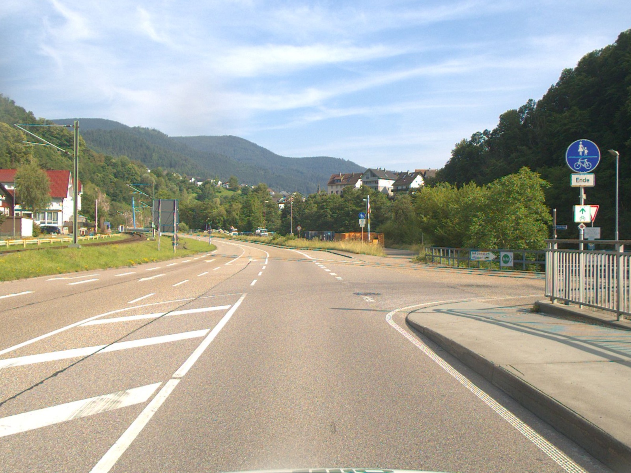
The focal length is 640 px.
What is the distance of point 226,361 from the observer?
7.79 meters

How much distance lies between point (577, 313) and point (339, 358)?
534 cm

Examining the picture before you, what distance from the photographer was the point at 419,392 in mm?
6367

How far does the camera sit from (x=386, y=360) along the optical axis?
7906 mm

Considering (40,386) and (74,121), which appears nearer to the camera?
(40,386)

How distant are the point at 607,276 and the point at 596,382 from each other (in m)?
5.14

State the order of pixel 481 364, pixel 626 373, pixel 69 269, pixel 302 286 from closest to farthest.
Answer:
pixel 626 373, pixel 481 364, pixel 302 286, pixel 69 269

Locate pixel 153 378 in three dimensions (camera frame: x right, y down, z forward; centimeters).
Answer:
(-177, 147, 695)

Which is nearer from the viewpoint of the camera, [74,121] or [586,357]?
[586,357]

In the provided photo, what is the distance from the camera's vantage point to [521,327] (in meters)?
9.61

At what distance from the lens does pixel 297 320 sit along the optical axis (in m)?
11.7

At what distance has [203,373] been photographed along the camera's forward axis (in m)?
7.13

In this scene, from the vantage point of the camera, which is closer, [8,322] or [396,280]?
[8,322]

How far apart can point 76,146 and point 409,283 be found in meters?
24.7

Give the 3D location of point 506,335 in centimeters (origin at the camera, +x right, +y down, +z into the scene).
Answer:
(264, 131, 884)

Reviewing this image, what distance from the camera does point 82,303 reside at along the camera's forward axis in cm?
1503

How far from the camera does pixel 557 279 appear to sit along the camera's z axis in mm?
12370

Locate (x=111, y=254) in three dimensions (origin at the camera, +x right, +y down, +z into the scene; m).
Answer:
(-12.73, 1.06, 39.56)

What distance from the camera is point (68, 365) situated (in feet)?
25.0

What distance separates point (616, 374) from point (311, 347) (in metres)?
4.04

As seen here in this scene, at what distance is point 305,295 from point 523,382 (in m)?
11.1

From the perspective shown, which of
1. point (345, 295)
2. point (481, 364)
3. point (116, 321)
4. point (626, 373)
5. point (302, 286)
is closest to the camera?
point (626, 373)

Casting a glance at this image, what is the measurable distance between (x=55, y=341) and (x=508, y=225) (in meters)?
41.5
